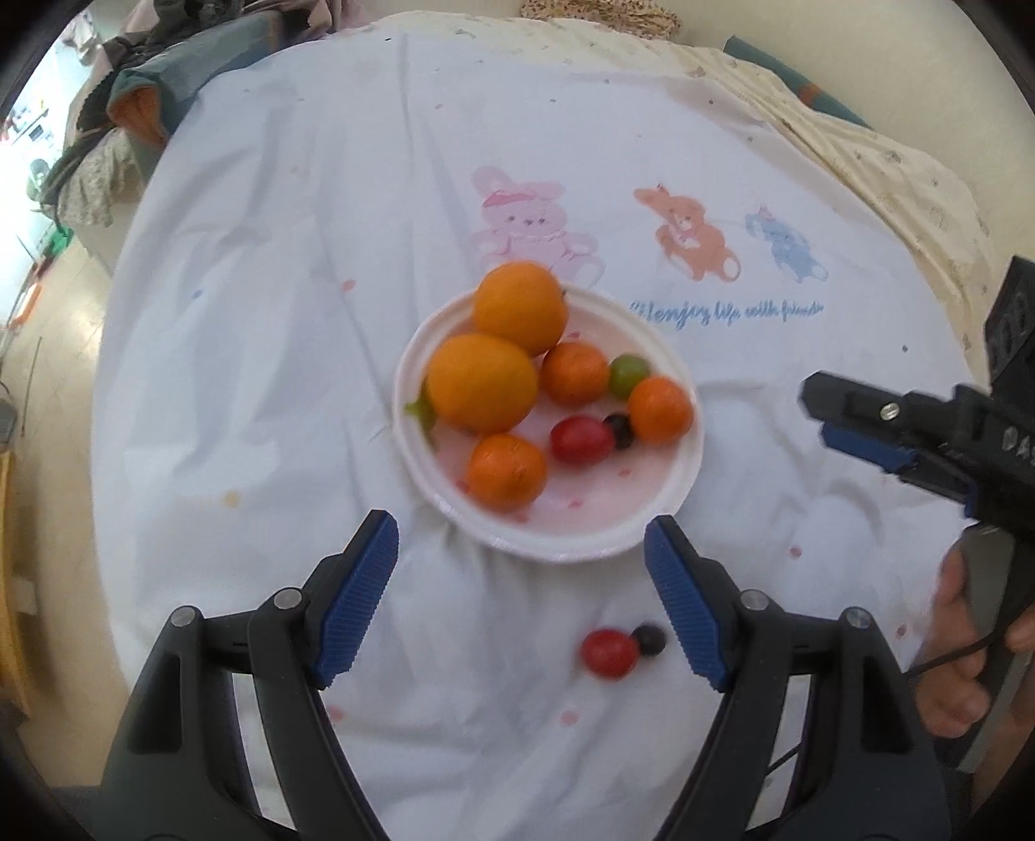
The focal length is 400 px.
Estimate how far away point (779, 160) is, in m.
0.503
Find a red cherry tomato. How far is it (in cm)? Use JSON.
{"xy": [580, 440], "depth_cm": 23.2}
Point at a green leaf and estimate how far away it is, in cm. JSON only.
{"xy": [421, 411], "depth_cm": 22.9}
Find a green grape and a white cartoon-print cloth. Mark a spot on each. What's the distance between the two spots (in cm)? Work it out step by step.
Green grape: at (629, 375), depth ≈ 25.9 cm
White cartoon-print cloth: at (258, 323), depth ≈ 22.6 cm
Gap across the image ≈ 25.6 cm
Depth gap = 25.9 − 22.6 = 3.3 cm
Straight-line distance = √(gap across the image² + depth gap²) = √(25.6² + 3.3²) = 25.8 cm
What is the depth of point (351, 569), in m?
0.085
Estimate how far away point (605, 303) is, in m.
0.285
